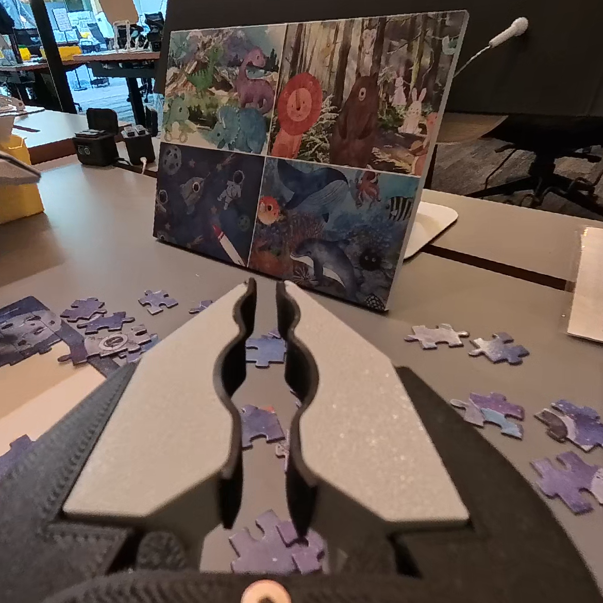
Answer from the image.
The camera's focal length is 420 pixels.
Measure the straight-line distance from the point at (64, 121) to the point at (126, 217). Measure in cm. Roughly 73.1 centimeters in a straight line.
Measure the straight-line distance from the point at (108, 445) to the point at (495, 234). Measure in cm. Roughly 49.2 centimeters in a straight line.
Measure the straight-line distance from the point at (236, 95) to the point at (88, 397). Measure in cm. Roughly 40.0 centimeters in a straight line.
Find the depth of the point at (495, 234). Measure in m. Approximately 0.486 meters.
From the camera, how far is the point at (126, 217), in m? Depth: 0.564 meters.
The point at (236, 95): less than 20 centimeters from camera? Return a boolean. False
